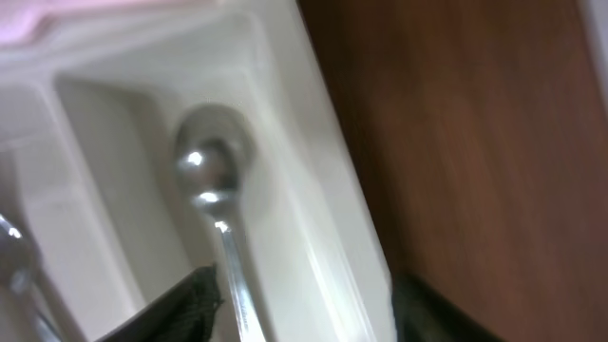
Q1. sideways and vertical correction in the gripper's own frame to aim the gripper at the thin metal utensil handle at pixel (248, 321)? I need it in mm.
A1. left: 34 mm, then down: 99 mm

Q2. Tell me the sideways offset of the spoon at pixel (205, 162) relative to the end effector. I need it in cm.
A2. left: 5.9 cm

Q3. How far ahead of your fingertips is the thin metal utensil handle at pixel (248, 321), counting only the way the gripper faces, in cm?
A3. 6.6 cm

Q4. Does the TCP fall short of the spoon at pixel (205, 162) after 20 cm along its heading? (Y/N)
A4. N

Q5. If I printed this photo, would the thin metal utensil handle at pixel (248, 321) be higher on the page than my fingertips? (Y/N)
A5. N

